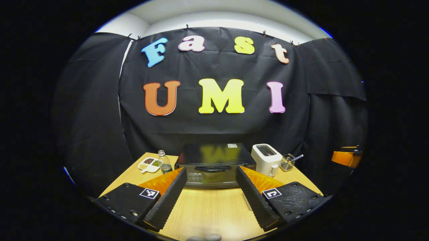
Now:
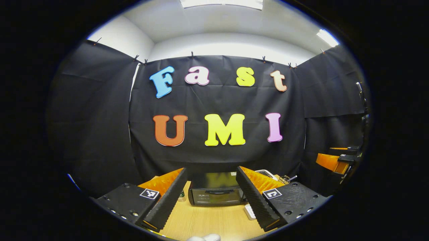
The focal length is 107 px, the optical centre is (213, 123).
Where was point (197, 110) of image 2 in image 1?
[191, 75]
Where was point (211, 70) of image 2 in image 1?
[207, 38]
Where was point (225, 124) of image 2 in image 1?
[221, 89]
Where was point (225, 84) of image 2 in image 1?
[222, 50]
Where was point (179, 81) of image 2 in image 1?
[172, 49]
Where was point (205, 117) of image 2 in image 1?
[200, 81]
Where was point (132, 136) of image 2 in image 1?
[122, 108]
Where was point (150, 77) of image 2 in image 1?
[143, 50]
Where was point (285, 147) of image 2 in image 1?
[287, 121]
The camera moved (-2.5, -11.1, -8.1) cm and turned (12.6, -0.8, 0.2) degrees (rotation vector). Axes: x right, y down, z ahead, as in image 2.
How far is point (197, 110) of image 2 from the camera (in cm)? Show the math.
Match in image 1: (191, 75)
Lens distortion: too large to triangulate
Depth by eye ≈ 82.9 cm
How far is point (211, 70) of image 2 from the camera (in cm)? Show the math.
Match in image 1: (207, 38)
Lens distortion: too large to triangulate
Depth by eye ≈ 87.7 cm
